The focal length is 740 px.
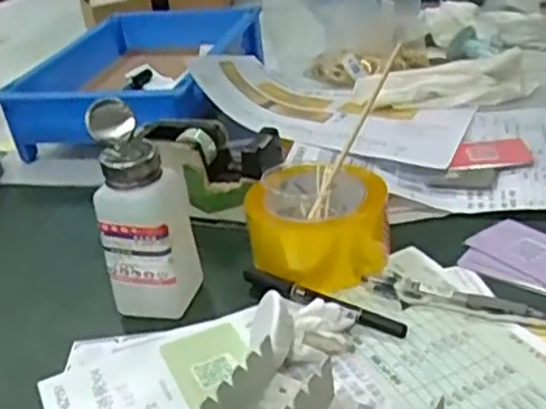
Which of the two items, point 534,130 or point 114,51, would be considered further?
point 114,51

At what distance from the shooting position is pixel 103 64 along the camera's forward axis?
0.93 meters

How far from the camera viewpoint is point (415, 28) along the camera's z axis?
2.937 ft

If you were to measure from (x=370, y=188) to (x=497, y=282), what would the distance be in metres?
0.12

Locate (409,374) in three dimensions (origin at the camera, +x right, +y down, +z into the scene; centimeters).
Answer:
(8.5, 10.6, 45.8)

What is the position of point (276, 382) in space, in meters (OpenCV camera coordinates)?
(0.002, 0.106, 0.443)

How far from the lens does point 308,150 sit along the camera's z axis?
67.8 centimetres

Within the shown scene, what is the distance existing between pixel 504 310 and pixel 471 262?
6.7 centimetres

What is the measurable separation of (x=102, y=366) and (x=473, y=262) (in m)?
0.28

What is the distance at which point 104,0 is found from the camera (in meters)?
1.25

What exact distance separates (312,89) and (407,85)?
13.5cm

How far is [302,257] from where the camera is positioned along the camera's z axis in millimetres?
551

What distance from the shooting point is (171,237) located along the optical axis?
0.52 meters

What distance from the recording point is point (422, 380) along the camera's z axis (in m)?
0.45

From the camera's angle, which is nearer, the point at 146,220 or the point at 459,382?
the point at 459,382

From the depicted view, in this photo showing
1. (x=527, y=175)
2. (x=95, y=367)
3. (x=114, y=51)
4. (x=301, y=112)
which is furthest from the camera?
(x=114, y=51)

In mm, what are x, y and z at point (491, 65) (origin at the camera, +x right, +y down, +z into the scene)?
(233, -148, 778)

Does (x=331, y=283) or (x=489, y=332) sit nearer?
(x=489, y=332)

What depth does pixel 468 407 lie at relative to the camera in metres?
0.43

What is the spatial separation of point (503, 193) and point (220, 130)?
24.9 centimetres

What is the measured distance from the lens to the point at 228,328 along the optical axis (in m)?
0.52

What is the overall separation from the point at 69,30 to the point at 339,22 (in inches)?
19.83

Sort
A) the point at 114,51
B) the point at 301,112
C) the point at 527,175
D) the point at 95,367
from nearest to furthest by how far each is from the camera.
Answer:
the point at 95,367 < the point at 527,175 < the point at 301,112 < the point at 114,51
